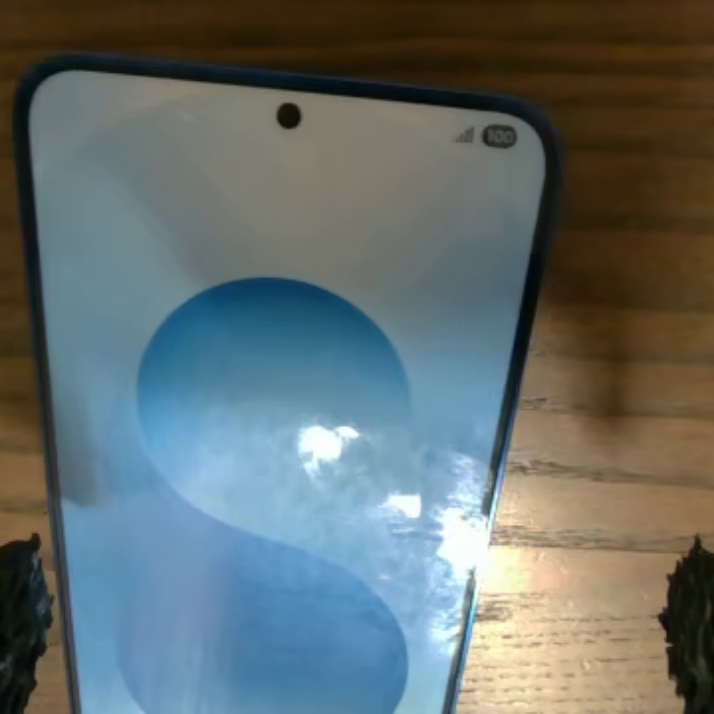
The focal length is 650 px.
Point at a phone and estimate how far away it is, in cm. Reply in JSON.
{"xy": [288, 221], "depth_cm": 9.1}
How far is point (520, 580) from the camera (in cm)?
12.4
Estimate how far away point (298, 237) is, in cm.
9.1
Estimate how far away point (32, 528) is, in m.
0.120
